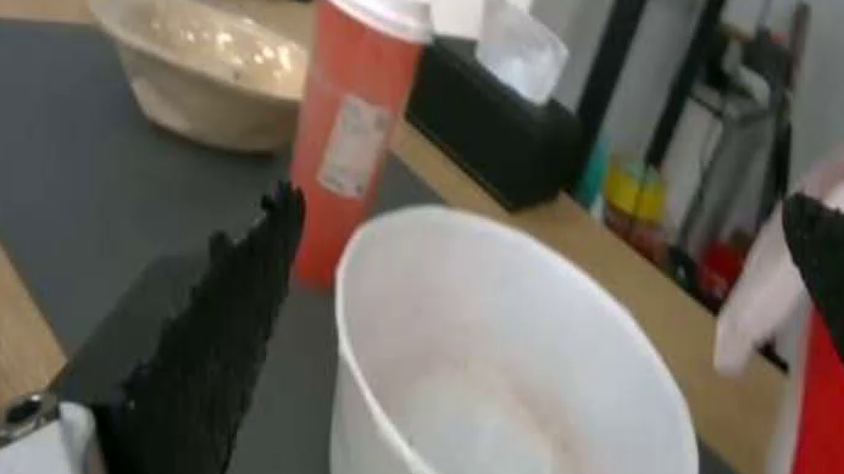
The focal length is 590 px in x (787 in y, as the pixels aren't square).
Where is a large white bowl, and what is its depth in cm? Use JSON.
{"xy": [212, 77], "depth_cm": 49.8}
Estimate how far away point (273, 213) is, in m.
0.113
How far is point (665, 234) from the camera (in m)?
1.099
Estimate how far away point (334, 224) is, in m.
0.459
